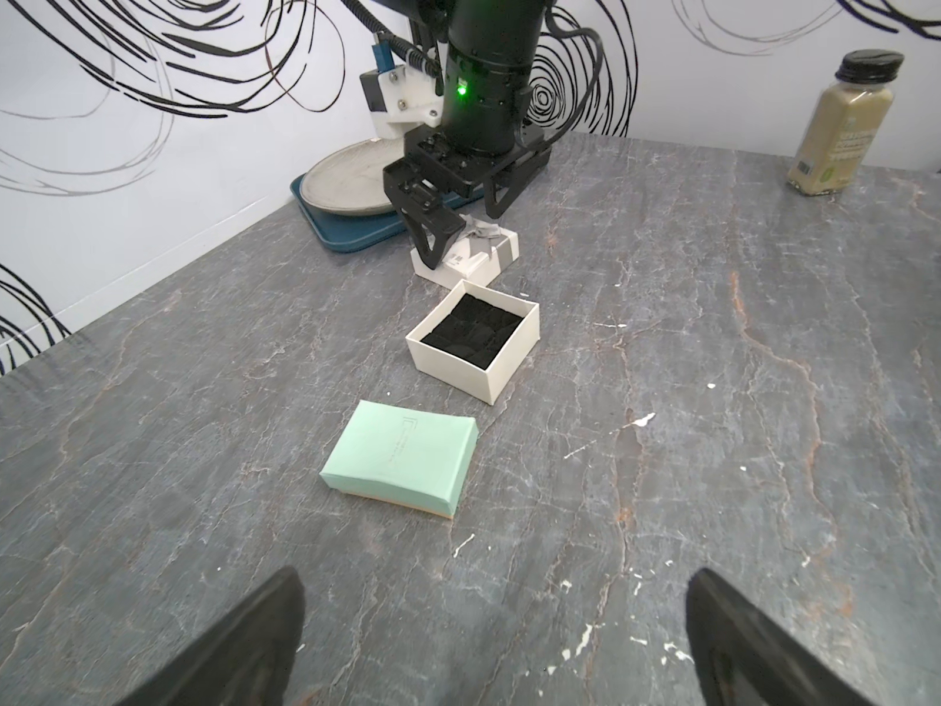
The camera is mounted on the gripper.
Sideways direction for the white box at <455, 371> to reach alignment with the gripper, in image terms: right.
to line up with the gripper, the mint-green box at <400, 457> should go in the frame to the right.
